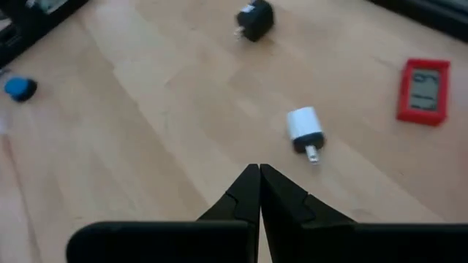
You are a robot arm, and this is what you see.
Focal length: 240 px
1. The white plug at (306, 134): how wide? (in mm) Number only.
27
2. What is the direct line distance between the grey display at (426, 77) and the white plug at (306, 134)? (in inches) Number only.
5.1
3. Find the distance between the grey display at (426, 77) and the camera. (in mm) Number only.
222
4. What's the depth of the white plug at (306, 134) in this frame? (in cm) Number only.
21.1
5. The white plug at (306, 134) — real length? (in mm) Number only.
52
